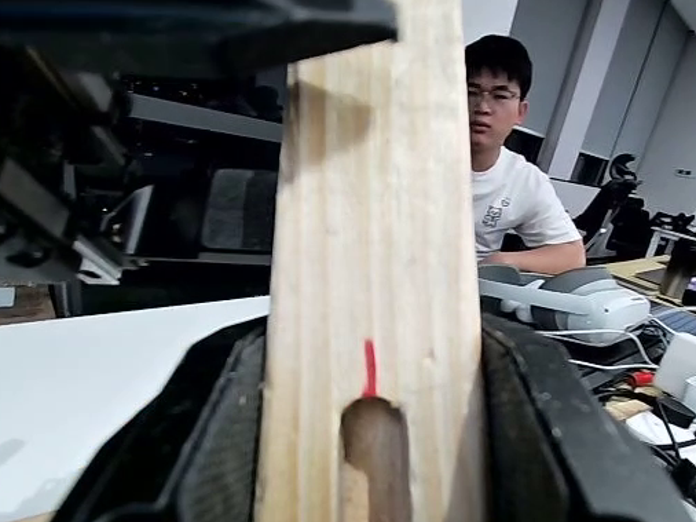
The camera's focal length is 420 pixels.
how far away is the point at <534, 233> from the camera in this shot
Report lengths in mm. Its depth is about 1253 millimetres.
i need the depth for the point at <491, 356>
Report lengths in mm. Estimated at 73 millimetres.
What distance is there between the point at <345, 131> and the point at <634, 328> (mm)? Close to 679 millimetres.
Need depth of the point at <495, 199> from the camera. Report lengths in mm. 1215 millimetres, roughly.
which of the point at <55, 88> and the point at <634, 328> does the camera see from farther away Farther: the point at <634, 328>
